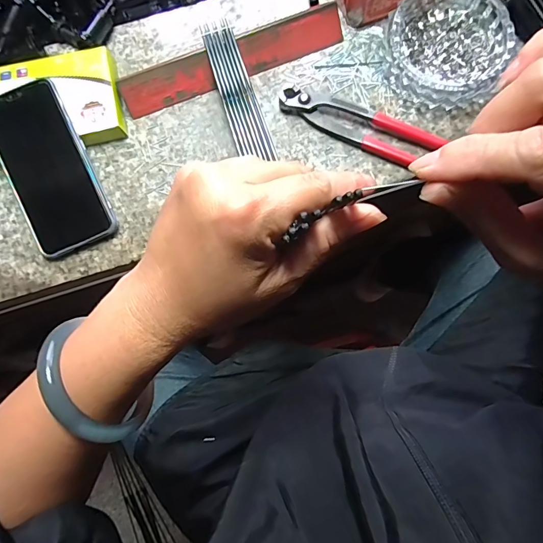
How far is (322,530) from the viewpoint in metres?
0.214

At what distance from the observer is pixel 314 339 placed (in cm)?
126.5

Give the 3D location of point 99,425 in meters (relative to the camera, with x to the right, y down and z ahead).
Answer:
(-0.086, 0.077, 0.199)

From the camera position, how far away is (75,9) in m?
0.428

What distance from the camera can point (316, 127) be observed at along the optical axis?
390 mm

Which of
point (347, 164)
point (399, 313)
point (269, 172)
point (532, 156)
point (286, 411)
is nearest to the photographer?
point (532, 156)

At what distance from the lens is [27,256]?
38.6 centimetres

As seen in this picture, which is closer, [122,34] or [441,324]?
[122,34]

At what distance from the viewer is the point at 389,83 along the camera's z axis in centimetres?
39.7

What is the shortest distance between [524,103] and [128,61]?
412mm

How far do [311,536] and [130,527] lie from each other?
3.556ft

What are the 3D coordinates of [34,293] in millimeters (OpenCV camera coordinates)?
(-225, 21, 382)

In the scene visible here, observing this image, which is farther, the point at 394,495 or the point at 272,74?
the point at 272,74

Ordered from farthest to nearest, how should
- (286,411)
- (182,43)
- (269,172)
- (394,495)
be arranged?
(182,43)
(286,411)
(394,495)
(269,172)

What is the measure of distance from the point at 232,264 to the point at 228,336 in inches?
33.70

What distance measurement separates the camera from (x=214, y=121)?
0.403 metres

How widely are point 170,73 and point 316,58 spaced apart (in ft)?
0.491

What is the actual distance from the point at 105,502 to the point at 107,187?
1032 mm

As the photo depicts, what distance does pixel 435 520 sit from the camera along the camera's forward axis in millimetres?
201

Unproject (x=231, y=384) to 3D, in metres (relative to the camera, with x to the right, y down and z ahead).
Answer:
(-0.049, 0.141, 0.488)

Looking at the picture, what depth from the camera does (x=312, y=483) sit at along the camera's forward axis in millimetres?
243

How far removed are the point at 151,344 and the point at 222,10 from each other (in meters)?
0.399

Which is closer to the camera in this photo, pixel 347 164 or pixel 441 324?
pixel 347 164
